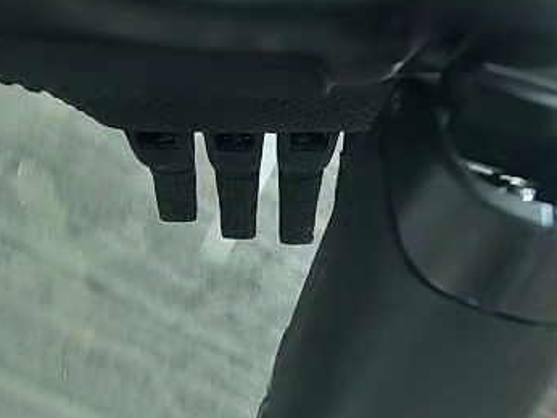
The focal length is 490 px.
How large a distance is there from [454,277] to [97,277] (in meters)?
0.581

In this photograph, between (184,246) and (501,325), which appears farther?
(184,246)

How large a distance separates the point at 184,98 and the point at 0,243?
1.811 ft

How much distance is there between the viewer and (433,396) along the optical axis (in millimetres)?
67

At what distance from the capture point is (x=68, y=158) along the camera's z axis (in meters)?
0.584

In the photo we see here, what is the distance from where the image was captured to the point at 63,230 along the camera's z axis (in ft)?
1.871

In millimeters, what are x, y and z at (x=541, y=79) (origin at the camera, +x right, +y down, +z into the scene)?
(30, -15, 57)

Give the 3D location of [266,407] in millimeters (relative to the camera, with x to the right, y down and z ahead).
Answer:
(-2, 35, 84)

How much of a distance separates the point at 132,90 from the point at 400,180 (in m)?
0.036

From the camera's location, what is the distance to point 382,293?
0.064m

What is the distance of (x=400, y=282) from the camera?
6.3 cm

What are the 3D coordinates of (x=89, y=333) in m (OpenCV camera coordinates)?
(-0.224, 0.148, 0.570)

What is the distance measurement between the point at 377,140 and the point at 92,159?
0.588 metres

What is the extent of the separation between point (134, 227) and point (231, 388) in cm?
25.5

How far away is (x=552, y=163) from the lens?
6.1cm

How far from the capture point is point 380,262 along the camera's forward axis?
0.209 feet

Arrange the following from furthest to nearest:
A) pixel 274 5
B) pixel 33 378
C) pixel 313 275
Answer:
pixel 33 378 → pixel 313 275 → pixel 274 5

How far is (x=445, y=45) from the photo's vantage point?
5.5 cm

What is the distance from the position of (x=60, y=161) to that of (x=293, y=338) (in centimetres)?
57.0

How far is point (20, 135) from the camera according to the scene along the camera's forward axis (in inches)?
21.98

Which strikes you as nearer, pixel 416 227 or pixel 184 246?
pixel 416 227

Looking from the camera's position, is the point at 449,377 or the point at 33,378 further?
the point at 33,378

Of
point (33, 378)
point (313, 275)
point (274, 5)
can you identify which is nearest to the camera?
point (274, 5)
